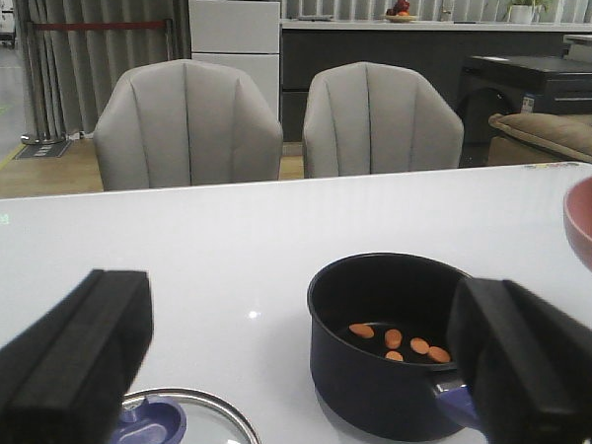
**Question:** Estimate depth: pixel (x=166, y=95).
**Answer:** Approximately 131.0 cm.

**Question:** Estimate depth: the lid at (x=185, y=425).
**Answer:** Approximately 34.6 cm.

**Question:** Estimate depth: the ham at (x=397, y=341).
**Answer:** Approximately 50.7 cm.

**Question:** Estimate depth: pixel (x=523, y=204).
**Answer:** Approximately 86.9 cm.

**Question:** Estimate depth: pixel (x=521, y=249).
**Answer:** Approximately 71.4 cm.

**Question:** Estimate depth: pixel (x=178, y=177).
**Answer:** Approximately 136.3 cm.

